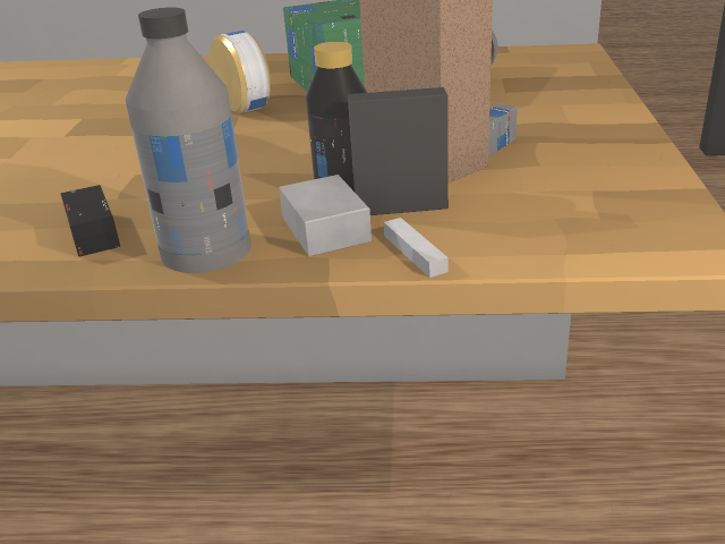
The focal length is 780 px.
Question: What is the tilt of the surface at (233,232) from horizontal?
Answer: 90 deg.

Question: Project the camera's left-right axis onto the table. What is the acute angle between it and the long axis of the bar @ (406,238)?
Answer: 65 deg.

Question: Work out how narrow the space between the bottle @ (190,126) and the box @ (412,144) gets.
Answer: 90 mm.

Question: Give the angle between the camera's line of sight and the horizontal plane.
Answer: 31 deg.

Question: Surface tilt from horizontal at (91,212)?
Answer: 0 deg.

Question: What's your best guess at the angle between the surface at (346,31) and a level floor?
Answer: 90 deg.

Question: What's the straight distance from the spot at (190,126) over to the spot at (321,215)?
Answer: 115 mm.

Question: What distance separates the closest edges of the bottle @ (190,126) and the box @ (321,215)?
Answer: 34 mm.

